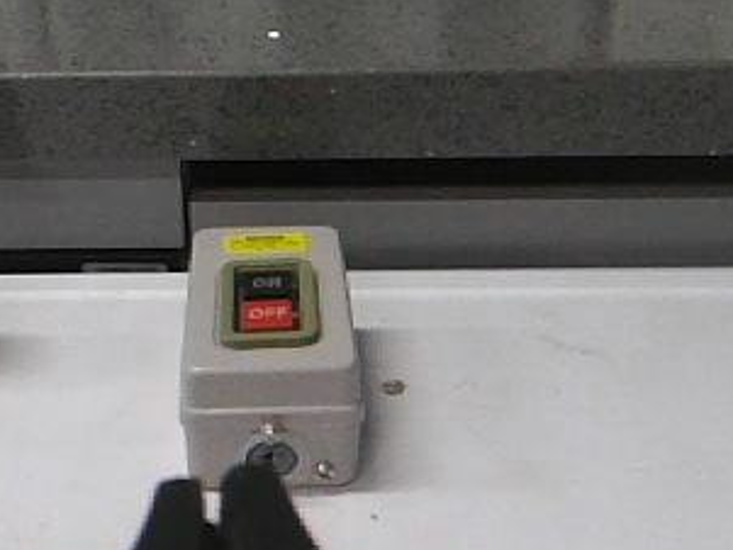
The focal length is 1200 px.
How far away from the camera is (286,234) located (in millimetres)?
453

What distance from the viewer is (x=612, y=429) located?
44.0 centimetres

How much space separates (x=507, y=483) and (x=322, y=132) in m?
0.165

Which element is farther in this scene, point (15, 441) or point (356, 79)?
point (356, 79)

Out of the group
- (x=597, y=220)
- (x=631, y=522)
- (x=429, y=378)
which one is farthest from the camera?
(x=597, y=220)

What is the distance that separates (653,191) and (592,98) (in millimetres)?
61

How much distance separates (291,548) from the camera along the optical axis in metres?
0.096

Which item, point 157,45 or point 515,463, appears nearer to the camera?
point 515,463

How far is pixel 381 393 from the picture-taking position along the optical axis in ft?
1.484

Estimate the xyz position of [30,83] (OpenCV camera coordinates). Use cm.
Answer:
(-13.7, -7.8, 47.6)

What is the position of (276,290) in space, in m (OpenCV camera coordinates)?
(-0.031, 0.005, 0.412)

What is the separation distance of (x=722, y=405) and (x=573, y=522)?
92 mm

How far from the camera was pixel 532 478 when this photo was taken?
0.413 metres

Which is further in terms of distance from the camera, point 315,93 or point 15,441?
point 315,93

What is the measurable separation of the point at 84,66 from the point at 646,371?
25.3cm

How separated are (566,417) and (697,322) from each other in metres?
0.092

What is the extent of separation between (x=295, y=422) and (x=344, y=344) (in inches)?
1.16

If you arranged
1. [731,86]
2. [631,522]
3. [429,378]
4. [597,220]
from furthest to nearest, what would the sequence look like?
[597,220], [731,86], [429,378], [631,522]

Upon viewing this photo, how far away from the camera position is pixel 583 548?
1.262 feet

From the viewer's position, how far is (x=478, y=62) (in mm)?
494

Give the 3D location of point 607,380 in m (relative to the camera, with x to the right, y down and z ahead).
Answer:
(0.089, 0.039, 0.466)

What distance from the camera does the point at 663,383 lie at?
1.529 ft

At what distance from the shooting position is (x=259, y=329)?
39.1 cm
